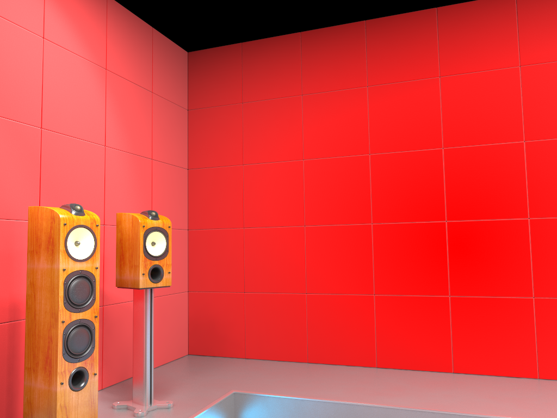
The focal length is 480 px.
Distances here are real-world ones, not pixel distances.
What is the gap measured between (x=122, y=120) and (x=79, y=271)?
4.72ft

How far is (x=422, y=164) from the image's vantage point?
10.9ft

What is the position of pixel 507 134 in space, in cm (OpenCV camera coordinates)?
(150, -49, 316)

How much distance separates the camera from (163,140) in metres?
3.68

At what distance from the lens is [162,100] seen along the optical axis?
368cm

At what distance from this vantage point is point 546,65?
311 cm

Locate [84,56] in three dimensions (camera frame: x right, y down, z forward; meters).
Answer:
(-1.17, -0.92, 2.91)

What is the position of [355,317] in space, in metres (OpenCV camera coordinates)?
(0.55, 0.77, 3.42)

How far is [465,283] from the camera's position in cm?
318

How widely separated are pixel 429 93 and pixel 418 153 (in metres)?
0.42

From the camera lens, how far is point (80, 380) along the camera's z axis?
6.85 ft

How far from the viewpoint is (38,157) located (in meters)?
2.56

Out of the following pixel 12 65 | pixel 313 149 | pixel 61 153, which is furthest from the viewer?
pixel 313 149

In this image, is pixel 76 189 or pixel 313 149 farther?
pixel 313 149

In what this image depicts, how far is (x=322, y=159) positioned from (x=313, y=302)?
3.48 ft

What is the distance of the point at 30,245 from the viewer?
2.12 meters

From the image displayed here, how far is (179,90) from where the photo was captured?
3922mm

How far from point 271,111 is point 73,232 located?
2060mm

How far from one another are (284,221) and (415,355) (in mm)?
1323

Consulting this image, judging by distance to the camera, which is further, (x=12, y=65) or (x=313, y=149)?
(x=313, y=149)

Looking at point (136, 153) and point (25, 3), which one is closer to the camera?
point (25, 3)

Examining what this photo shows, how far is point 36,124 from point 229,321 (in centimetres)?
200

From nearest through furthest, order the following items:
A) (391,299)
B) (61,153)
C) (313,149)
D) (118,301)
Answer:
(61,153), (118,301), (391,299), (313,149)
